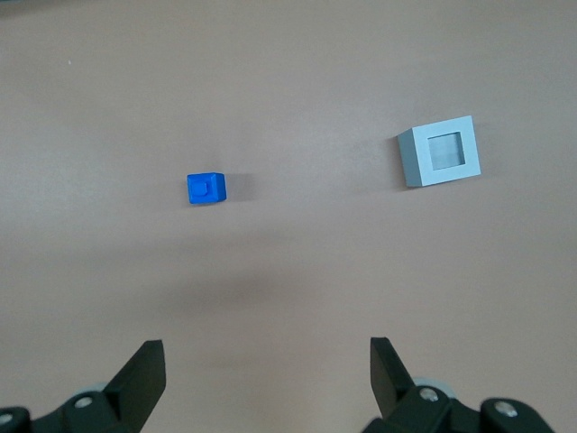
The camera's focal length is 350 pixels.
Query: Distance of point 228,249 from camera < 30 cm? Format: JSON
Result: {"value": false}
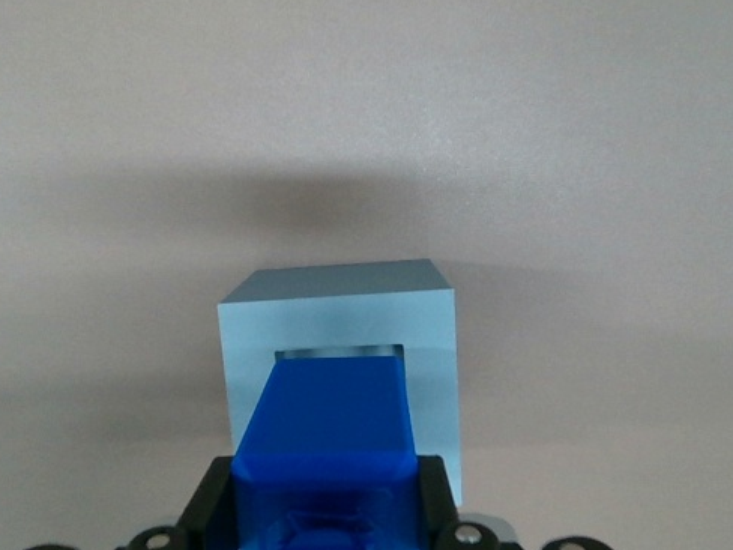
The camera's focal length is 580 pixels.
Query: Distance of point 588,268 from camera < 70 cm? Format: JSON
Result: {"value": true}
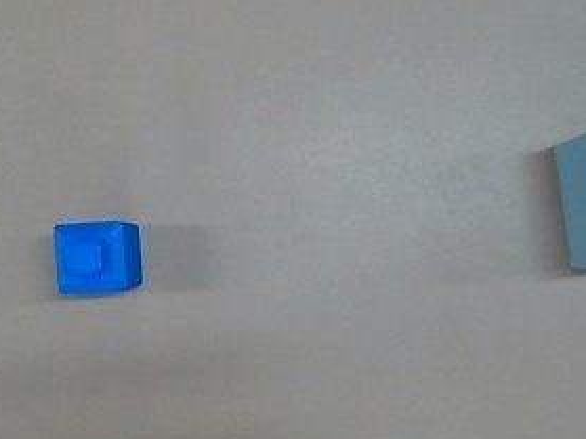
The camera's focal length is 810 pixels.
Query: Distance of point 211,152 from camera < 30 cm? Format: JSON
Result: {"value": false}
